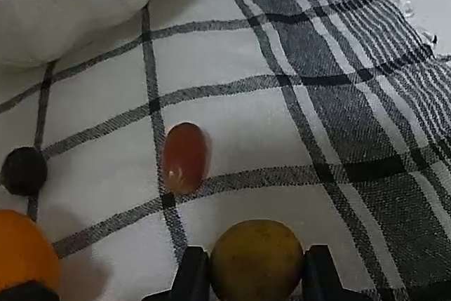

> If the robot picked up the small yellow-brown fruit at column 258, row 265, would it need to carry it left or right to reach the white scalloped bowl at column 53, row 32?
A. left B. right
A
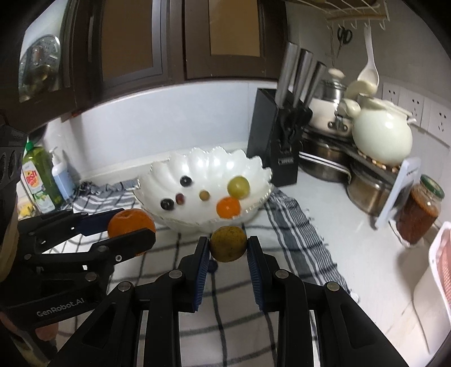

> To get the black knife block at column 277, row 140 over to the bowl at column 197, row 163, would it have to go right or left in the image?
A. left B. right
A
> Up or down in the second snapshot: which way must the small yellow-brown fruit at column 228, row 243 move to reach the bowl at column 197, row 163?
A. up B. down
A
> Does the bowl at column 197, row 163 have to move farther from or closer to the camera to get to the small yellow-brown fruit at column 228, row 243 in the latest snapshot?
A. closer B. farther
A
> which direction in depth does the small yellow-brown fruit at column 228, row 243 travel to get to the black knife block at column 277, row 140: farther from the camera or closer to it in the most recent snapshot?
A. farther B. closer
A
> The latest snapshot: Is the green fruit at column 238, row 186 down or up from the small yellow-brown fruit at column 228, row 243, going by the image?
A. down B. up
B
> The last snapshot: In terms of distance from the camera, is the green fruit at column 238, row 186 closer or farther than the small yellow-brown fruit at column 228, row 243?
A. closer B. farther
B
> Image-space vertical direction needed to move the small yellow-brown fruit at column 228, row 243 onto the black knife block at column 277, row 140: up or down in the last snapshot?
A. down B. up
B
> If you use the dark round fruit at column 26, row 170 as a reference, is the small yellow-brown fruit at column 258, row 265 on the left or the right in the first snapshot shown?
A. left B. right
B
